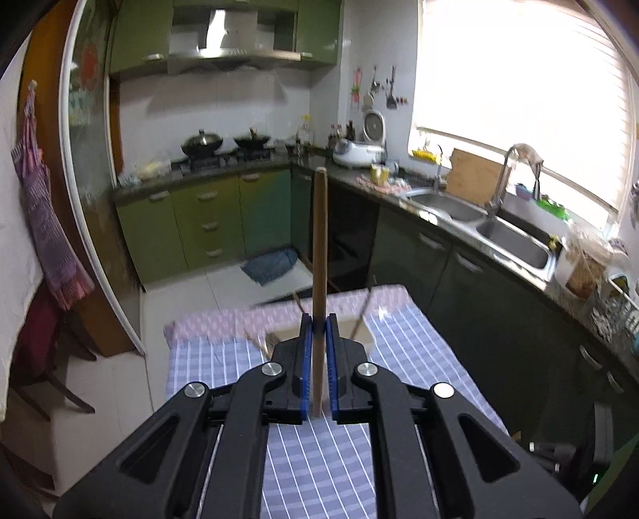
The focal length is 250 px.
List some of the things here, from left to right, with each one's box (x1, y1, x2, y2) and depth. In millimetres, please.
1. black wok: [181, 130, 223, 159]; 1432 mm
2. black wok: [233, 133, 271, 151]; 1615 mm
3. dark blue floor mat: [241, 248, 298, 286]; 1914 mm
4. white rice cooker: [333, 110, 386, 168]; 1487 mm
5. stainless steel sink: [405, 190, 486, 222]; 1065 mm
6. wooden cutting board: [446, 149, 502, 207]; 1114 mm
7. stainless steel sink: [476, 218, 551, 269]; 881 mm

